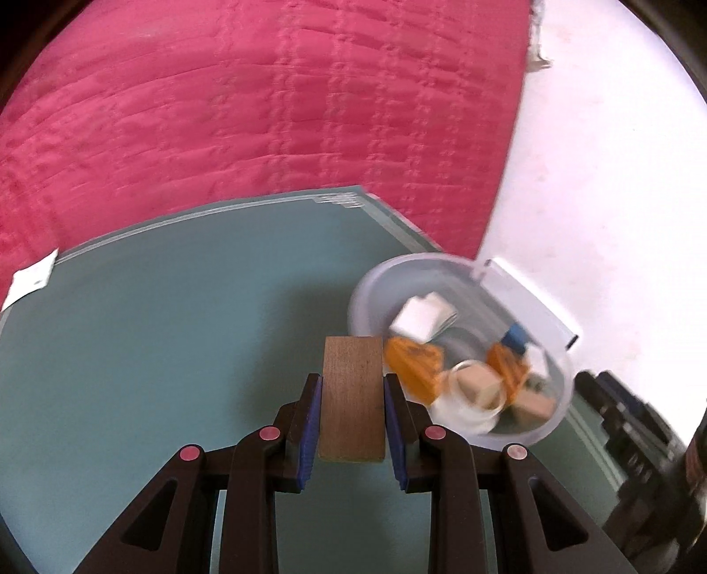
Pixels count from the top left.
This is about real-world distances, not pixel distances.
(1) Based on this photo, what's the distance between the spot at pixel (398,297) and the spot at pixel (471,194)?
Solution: 594 millimetres
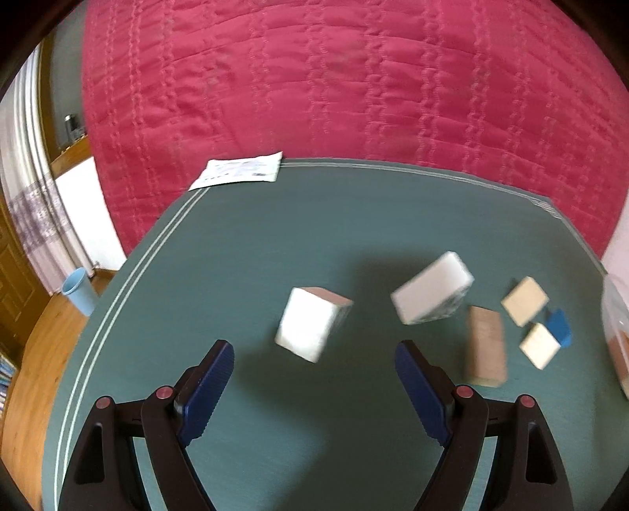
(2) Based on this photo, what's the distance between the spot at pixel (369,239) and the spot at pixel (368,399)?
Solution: 157 millimetres
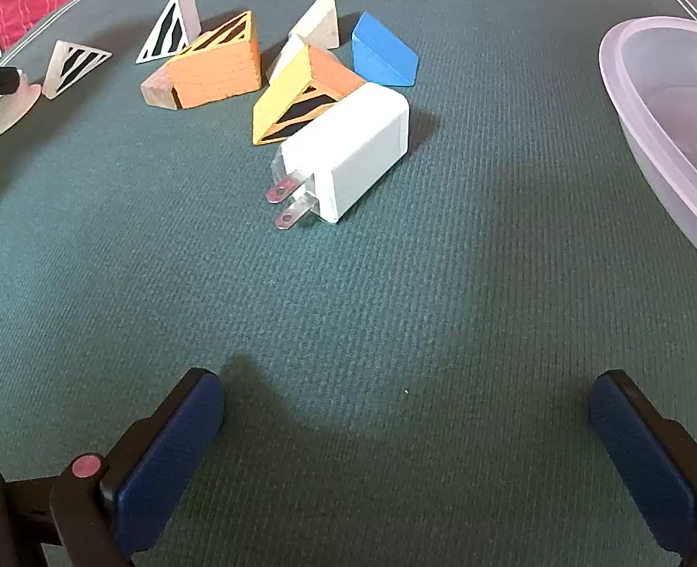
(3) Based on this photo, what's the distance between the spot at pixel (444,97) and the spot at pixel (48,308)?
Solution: 194 millimetres
